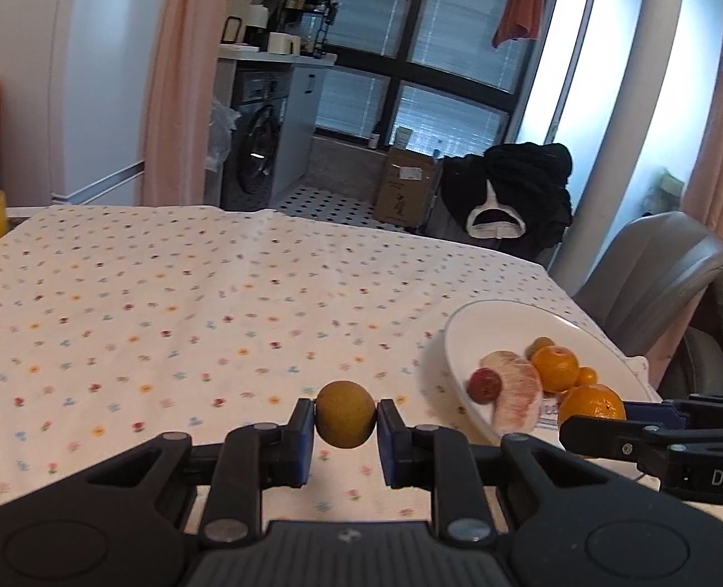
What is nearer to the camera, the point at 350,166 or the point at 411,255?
the point at 411,255

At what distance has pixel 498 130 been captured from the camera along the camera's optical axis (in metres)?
2.55

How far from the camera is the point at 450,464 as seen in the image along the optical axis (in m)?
0.08

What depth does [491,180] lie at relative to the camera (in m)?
1.18

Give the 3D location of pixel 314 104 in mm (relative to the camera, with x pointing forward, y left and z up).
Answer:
(2433, 291, 1205)

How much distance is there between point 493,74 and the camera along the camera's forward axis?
7.725 feet

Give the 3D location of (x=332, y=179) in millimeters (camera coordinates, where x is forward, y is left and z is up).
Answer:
(2790, 195, 792)

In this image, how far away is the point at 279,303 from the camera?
353 mm

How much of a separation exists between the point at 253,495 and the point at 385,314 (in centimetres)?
31.2

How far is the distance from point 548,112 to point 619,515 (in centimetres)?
217.4

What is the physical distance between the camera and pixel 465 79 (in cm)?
239.9

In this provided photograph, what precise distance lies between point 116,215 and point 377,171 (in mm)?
2409

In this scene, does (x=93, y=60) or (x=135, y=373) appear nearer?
(x=135, y=373)

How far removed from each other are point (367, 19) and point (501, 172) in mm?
1913

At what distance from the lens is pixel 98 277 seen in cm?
31.8

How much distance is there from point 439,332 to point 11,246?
0.43 m

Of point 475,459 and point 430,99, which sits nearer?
point 475,459

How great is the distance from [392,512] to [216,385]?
139 millimetres

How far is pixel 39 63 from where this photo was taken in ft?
1.90

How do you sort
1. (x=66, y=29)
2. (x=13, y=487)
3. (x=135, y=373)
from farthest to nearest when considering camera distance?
(x=66, y=29) → (x=135, y=373) → (x=13, y=487)

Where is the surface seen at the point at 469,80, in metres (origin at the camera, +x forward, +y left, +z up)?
(2.393, -0.713, 1.396)

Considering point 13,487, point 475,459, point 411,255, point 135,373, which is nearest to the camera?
point 475,459

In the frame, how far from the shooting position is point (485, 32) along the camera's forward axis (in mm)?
2226
